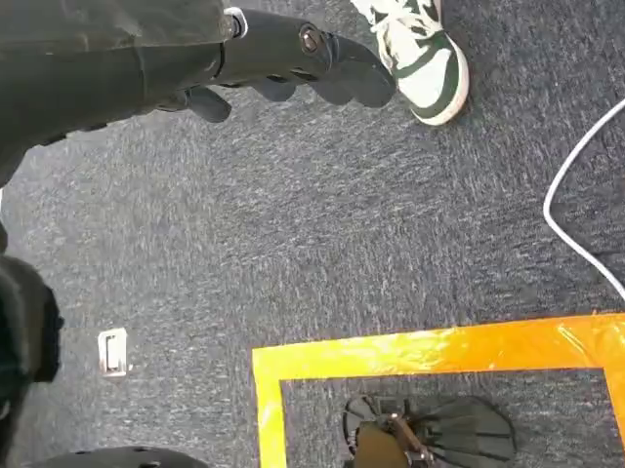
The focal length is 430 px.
Prompt: Checking: how far is the spot at pixel (57, 221) from my camera right now?
Response: 133.5 cm.

Prompt: Please report how much more distance separates the camera from the spot at pixel (125, 305) than from the spot at pixel (604, 282).
Response: 55.1 cm.

Prompt: How big is the depth gap between the spot at pixel (261, 308) and the spot at pixel (379, 342)?
Response: 14.7 cm.

Prompt: Estimate depth: the spot at pixel (443, 286).
Response: 61.6 cm.

Prompt: what is distance of the spot at pixel (586, 188) to the camera
Response: 53.9 cm.

